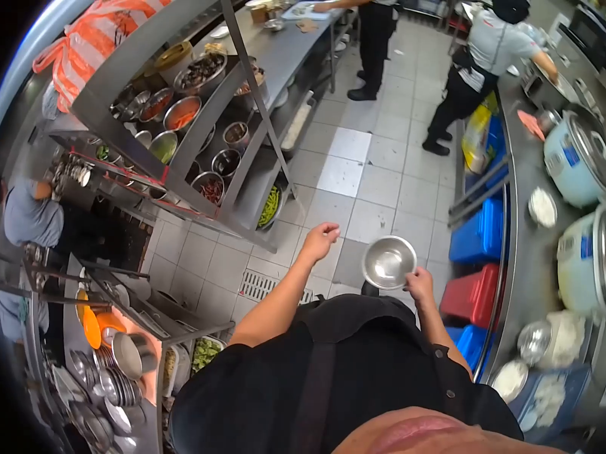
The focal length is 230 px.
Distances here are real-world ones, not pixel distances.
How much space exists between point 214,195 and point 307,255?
1.511ft

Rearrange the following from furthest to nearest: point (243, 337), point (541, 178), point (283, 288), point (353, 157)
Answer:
point (353, 157) > point (541, 178) > point (283, 288) > point (243, 337)

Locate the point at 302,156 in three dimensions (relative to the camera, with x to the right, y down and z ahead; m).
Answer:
(-0.009, -0.538, 1.718)

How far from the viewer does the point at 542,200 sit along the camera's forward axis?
0.526 meters

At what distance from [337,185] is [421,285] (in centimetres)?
122.6

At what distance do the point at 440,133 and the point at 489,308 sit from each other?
53.76 inches

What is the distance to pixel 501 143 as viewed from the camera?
1059 millimetres

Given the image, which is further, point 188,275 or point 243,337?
point 188,275

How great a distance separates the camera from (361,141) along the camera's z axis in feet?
5.581

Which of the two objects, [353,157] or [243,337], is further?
[353,157]

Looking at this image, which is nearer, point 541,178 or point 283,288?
point 283,288

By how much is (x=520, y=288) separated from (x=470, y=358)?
415 millimetres

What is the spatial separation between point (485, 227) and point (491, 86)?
0.837 meters

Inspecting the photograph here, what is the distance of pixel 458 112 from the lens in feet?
3.888

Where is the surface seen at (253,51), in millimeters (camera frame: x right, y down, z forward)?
(-362, -1118, 1163)

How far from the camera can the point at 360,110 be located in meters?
1.796

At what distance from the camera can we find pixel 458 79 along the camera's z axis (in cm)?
94.4

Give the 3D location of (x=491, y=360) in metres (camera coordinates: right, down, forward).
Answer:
(0.628, 0.477, 0.501)

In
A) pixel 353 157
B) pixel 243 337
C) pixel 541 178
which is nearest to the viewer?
pixel 243 337

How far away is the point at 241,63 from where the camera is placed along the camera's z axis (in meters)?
0.558

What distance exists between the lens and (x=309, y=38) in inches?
41.11

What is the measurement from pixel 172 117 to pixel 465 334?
1390 mm

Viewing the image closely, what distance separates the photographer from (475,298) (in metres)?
0.828
